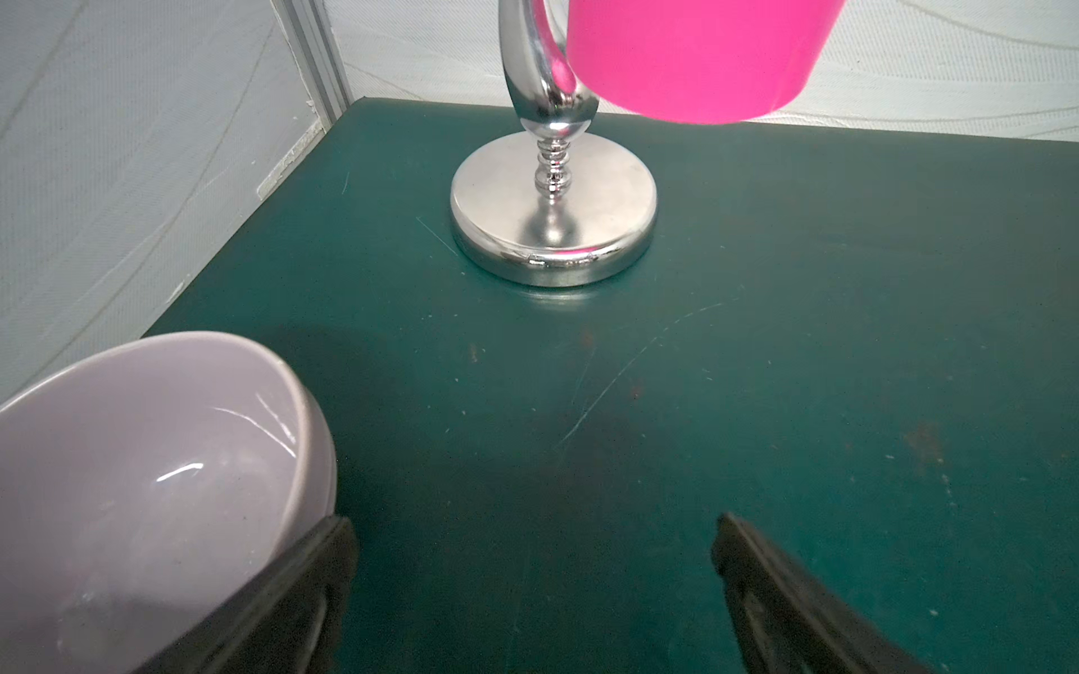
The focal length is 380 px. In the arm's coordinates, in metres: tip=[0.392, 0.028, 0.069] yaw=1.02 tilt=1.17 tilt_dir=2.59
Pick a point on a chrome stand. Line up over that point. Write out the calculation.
Chrome stand: pixel (552, 226)
Where the gripper would land: (536, 580)
Offset right in the picture ≈ 0.012 m
Offset up in the picture ≈ 0.174 m
Picture right, in the arm's axes = (cos(yaw), sin(yaw)) = (cos(1.02), sin(1.02)) = (0.523, 0.852)
Picture up, in the arm's axes = (-sin(yaw), cos(yaw)) = (-0.852, 0.523)
Move = offset right × picture right + offset up × picture up = 0.012 × (0.523, 0.852) + 0.174 × (-0.852, 0.523) = (-0.142, 0.101) m
Goal = tip + move = (0.392, 0.028) + (-0.142, 0.101) = (0.250, 0.129) m
Length of the move = √((-0.142)² + 0.101²) = 0.174 m
Lined up before the move (within 0.02 m)? 0.174 ≥ 0.02, so no
